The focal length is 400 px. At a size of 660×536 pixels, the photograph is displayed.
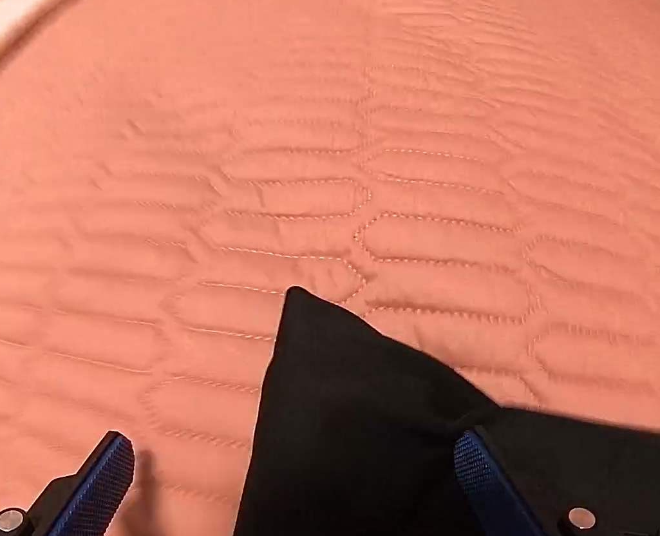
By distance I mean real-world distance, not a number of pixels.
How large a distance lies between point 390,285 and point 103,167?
16.2 centimetres

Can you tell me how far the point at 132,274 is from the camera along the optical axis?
0.15 metres

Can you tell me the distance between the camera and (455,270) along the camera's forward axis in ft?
0.47

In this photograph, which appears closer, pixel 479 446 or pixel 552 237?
pixel 479 446

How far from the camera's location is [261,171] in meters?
0.17

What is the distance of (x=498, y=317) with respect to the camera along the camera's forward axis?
135 mm

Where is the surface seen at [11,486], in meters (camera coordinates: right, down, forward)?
(-0.133, 0.087, 0.107)

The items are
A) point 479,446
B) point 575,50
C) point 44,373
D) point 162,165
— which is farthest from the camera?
point 575,50

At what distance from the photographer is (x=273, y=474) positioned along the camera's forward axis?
0.354ft

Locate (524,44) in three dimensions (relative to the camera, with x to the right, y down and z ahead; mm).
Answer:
(140, -164, 227)

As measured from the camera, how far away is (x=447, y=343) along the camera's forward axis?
0.13 metres

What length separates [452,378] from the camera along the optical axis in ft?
0.40

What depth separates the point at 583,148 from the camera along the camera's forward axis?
0.18 meters

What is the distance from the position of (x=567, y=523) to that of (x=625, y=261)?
0.13 m

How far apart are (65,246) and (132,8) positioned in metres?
0.31

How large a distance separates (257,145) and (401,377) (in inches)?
4.86

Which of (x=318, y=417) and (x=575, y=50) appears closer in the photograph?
(x=318, y=417)

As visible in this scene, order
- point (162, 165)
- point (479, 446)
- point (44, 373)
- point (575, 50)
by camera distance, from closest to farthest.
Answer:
1. point (479, 446)
2. point (44, 373)
3. point (162, 165)
4. point (575, 50)

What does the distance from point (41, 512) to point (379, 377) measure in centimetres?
10.4

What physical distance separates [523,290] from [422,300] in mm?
41

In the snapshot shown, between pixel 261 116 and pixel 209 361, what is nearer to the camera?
pixel 209 361

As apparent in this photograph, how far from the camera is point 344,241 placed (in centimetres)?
15.2

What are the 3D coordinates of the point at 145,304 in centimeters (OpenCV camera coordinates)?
(-7.2, 1.3, 14.4)
